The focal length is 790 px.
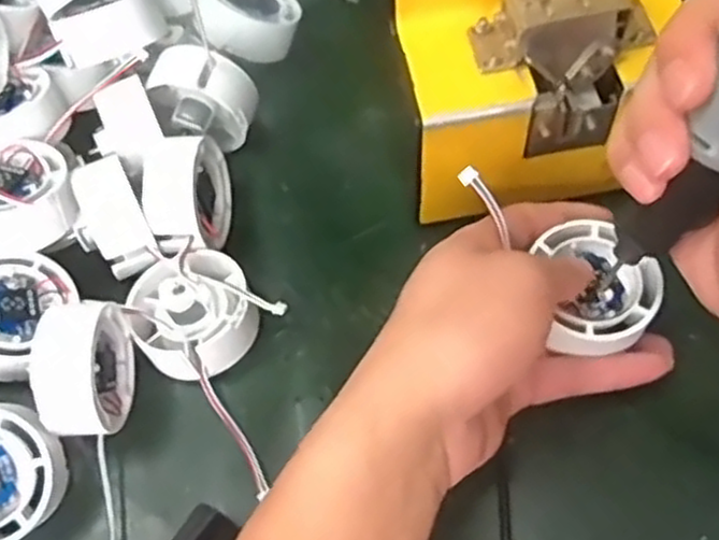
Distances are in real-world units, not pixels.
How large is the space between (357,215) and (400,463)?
16.5cm

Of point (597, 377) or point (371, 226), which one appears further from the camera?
point (371, 226)

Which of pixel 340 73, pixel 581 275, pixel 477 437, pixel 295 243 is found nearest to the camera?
pixel 477 437

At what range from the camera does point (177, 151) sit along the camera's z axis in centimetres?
36.9

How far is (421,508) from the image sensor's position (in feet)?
0.853

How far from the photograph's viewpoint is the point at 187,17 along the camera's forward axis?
0.428 meters

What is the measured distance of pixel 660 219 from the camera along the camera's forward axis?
0.885 feet

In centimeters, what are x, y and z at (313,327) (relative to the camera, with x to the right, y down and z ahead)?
(-2.1, 2.6, 35.1)

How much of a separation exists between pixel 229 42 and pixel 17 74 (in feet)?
0.353

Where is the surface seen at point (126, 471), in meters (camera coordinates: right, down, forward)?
(-0.099, 0.085, 0.329)

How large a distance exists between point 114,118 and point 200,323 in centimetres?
10.7

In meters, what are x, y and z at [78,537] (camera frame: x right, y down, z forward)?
(-0.114, 0.109, 0.316)

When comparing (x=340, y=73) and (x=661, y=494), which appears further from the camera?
(x=340, y=73)

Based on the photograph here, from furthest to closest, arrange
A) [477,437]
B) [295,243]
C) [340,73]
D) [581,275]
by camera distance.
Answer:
[340,73] → [295,243] → [581,275] → [477,437]

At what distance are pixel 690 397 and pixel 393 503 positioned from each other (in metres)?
0.153

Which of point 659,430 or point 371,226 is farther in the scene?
point 371,226

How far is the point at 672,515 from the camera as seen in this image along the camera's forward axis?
1.006ft

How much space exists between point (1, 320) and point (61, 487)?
0.252 feet

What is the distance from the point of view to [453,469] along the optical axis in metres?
0.272

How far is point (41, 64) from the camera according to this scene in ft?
1.291

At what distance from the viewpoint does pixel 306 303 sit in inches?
14.09

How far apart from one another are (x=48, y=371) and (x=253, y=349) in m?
0.087

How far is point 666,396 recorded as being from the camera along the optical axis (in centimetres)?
33.1
